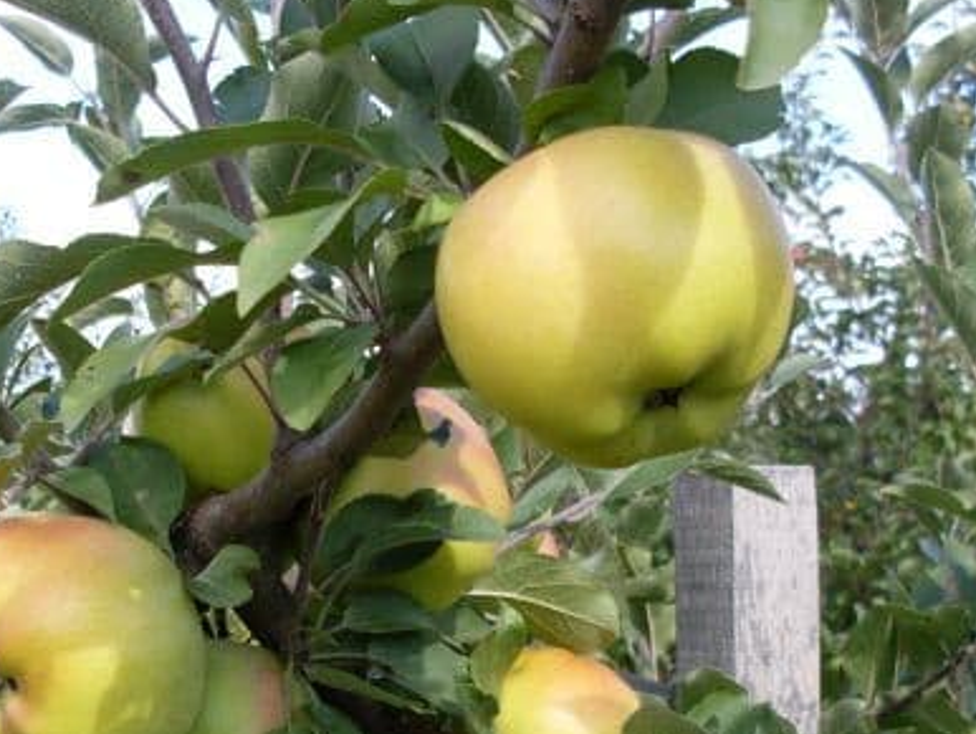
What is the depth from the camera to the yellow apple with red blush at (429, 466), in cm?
78.5
